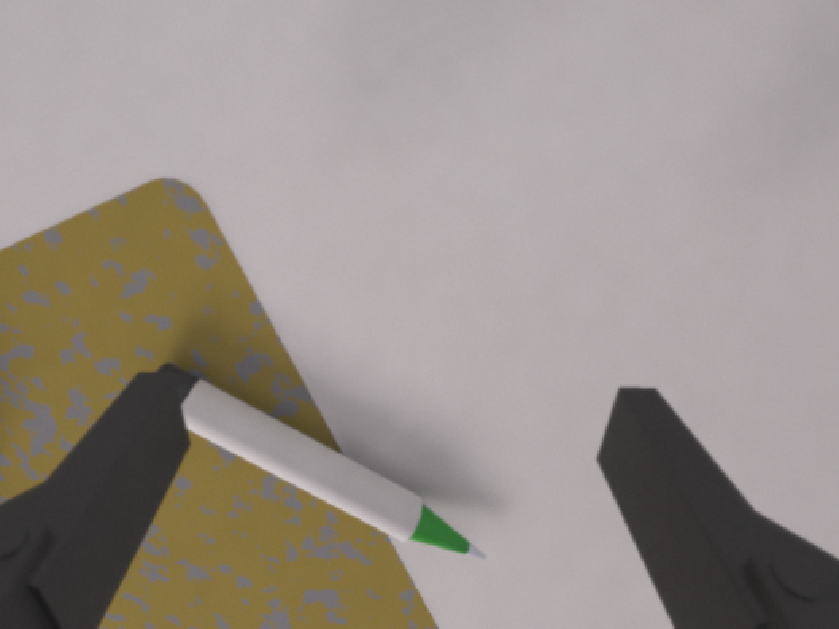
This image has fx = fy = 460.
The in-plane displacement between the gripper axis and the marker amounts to 0.9 in left and 1.8 in down.
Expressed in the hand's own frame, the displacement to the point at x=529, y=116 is 1.2 in right, 2.1 in up and 1.7 in forward.
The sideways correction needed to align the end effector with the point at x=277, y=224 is 1.3 in left.
